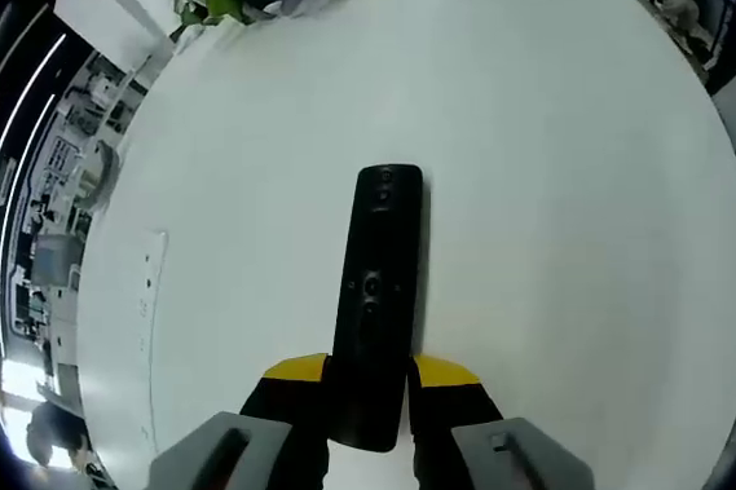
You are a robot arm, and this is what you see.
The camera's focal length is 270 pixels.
Width-wise, the long black remote control comes in at 3.4 centimetres.
